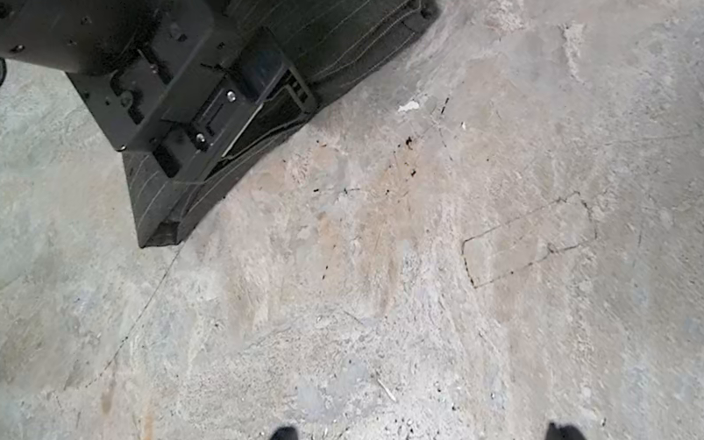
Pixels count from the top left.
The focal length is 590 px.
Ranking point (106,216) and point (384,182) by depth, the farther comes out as point (106,216).
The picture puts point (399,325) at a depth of 25.8 cm.
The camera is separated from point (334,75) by 29.0 cm.
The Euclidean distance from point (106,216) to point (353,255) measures 19.7 cm.
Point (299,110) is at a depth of 28.9 cm.
